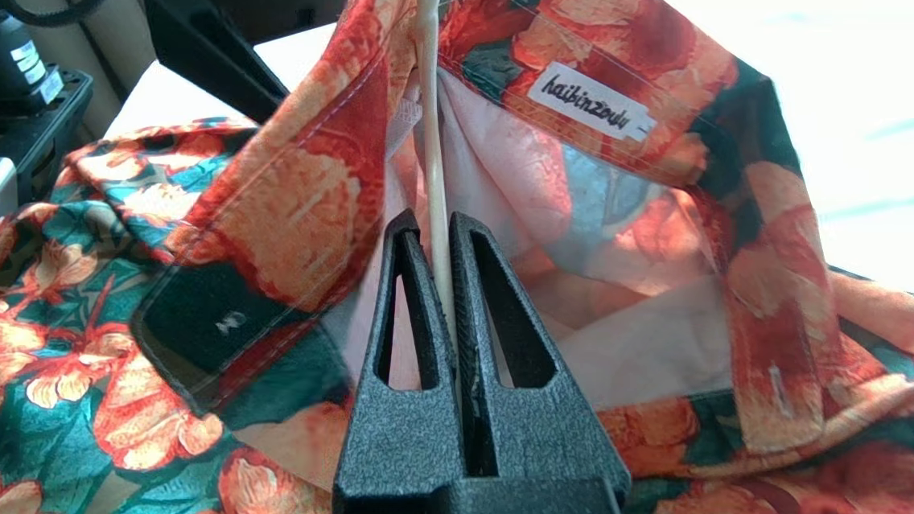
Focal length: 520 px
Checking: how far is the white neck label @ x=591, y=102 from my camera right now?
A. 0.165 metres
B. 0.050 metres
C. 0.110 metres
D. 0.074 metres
A
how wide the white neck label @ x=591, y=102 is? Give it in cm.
1.3 centimetres
